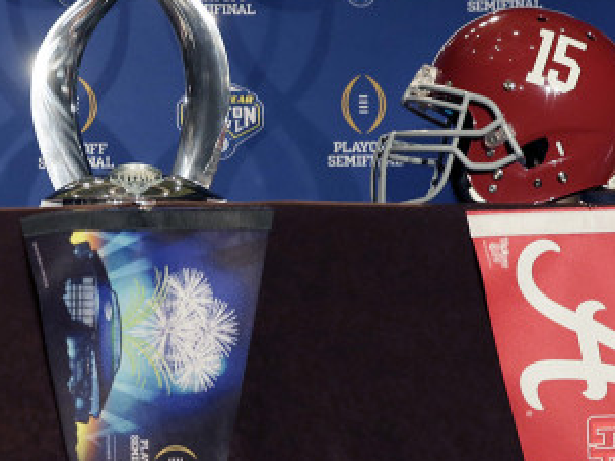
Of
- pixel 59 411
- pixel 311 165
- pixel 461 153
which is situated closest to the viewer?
pixel 59 411

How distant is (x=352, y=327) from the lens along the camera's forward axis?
1.41 m

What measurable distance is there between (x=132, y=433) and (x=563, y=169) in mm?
856

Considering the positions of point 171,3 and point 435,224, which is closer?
point 435,224

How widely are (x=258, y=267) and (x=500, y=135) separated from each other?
1.94ft

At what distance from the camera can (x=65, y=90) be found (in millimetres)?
2083

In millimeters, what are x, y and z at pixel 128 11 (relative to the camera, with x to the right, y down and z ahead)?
(-470, -575, 2941)

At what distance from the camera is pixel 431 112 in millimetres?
2094

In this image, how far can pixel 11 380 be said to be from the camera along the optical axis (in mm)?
1340

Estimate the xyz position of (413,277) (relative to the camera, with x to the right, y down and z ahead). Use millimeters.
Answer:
(129, 59, 1438)

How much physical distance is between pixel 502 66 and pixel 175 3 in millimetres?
609

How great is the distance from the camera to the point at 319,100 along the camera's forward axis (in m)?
3.02

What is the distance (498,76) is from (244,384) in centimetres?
74

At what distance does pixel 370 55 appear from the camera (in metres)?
3.05

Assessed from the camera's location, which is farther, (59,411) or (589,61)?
(589,61)

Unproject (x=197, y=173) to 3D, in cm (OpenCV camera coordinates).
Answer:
(-20, -10, 208)

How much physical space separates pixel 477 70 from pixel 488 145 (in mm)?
128

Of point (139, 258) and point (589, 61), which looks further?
point (589, 61)

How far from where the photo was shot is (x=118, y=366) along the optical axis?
134cm

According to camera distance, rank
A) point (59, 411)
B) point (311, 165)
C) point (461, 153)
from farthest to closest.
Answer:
point (311, 165) > point (461, 153) > point (59, 411)

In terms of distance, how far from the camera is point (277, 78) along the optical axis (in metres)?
3.01

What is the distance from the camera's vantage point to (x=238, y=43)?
118 inches

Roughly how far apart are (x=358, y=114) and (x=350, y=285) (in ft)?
5.43
